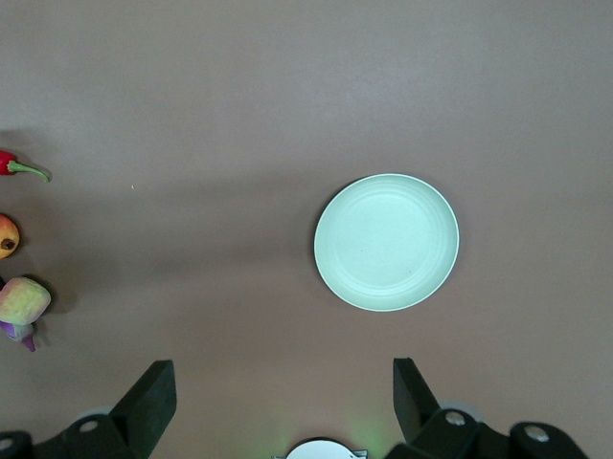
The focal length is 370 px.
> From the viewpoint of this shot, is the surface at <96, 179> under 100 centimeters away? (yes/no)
yes
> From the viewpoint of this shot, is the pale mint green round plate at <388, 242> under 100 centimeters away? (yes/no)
yes
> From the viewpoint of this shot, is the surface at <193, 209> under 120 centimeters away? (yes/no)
yes
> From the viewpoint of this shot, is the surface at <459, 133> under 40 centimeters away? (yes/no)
no
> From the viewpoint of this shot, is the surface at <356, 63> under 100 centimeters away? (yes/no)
yes
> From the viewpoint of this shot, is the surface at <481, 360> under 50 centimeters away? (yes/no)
no
